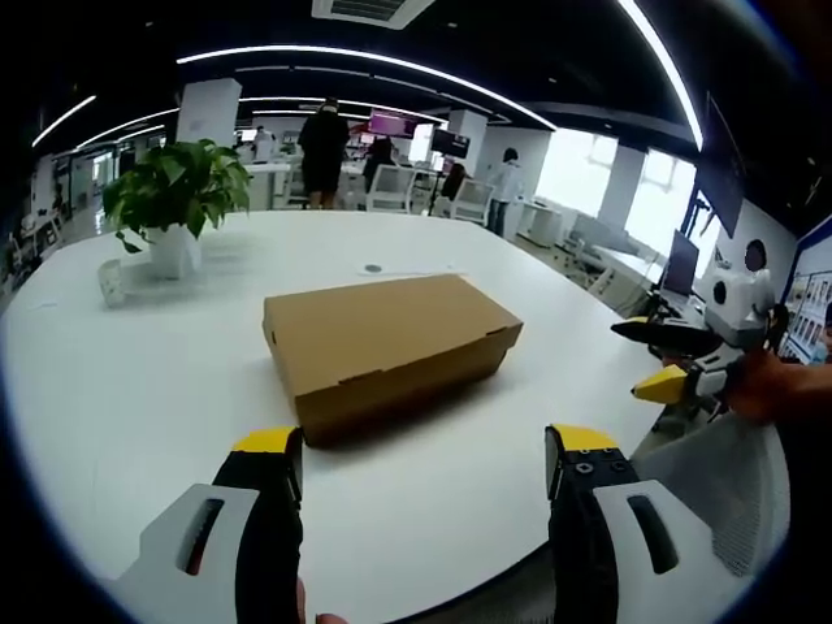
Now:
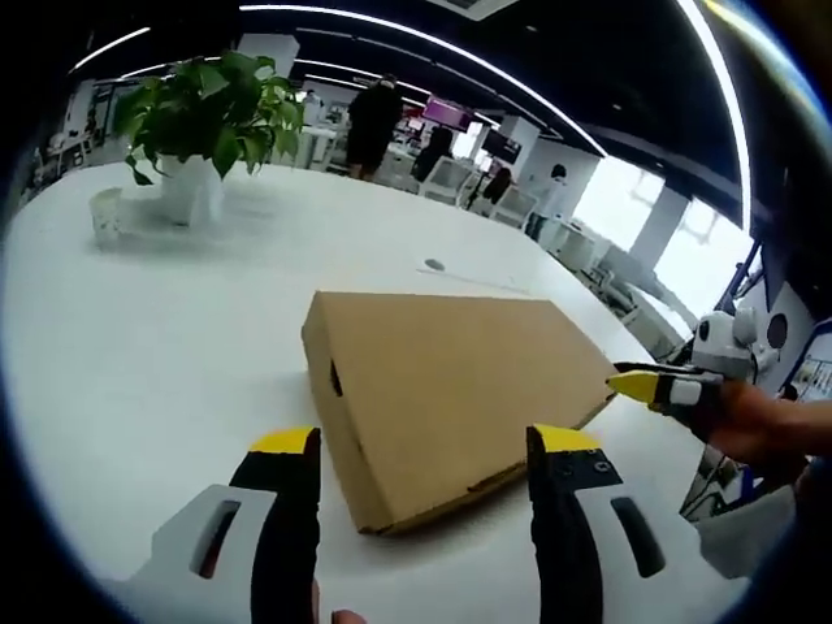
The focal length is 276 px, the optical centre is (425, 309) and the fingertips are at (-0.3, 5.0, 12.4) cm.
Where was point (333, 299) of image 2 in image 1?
[277, 301]
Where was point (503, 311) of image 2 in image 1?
[413, 288]
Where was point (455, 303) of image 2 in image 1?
[371, 288]
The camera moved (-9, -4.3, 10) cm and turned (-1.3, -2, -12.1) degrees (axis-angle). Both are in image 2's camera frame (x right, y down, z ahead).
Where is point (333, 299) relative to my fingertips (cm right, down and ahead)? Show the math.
Same point in image 1: (277, 301)
Lens distortion: too large to triangulate
Depth ~ 17.5 cm
Right of the camera ~ -6.1 cm
Down from the camera ~ -0.7 cm
From the fingertips = (right, down, depth) - fingertips = (-6.1, -0.7, 17.5) - (-0.3, 5.0, 12.4) = (-5.8, -5.7, 5.1) cm
Is that point where the fingertips would close? no
